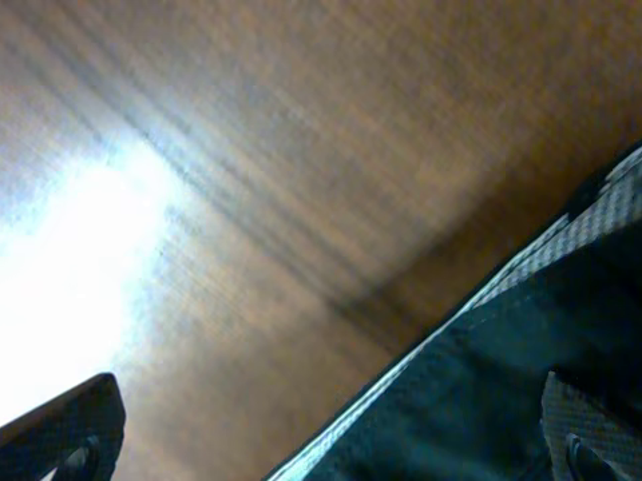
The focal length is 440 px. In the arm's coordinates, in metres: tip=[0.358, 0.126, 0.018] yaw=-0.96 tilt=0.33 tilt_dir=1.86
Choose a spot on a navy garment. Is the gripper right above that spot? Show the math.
Navy garment: at (635, 315)
Going straight down, the gripper lands at: (363, 333)
Error right in the picture ≈ 0.061 m
Error up in the picture ≈ 0.018 m
Picture right, in the arm's axes = (cos(yaw), sin(yaw)) = (cos(-0.96), sin(-0.96)) = (0.574, -0.819)
Picture up, in the arm's axes = (-sin(yaw), cos(yaw)) = (0.819, 0.574)
Move = error right × picture right + error up × picture up = 0.061 × (0.574, -0.819) + 0.018 × (0.819, 0.574) = (0.050, -0.040) m
New position = tip + move = (0.358, 0.126) + (0.050, -0.040) = (0.408, 0.086) m
Length of the move = √(0.050² + (-0.040)²) = 0.064 m
Lined up (within 0.02 m)? 0.064 ≥ 0.02, so no
